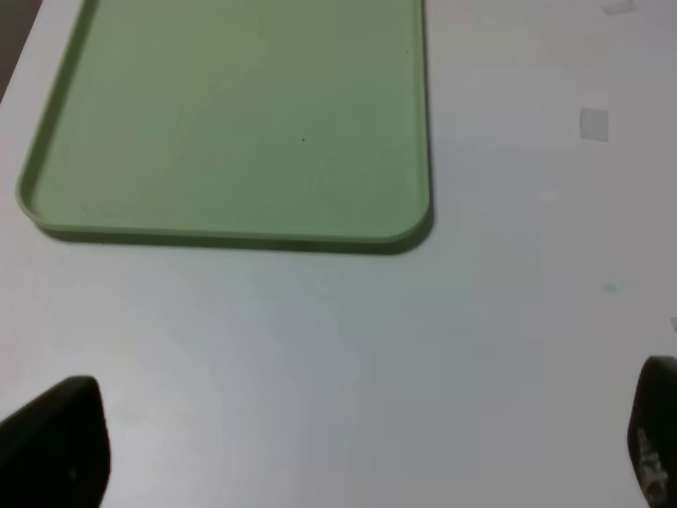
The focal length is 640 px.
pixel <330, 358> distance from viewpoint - 0.375 meters.
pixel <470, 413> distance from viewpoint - 0.360 meters.
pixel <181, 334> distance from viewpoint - 0.381 meters.
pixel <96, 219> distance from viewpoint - 0.419 meters.
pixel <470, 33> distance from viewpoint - 0.521 meters.
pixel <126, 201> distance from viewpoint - 0.426 meters.
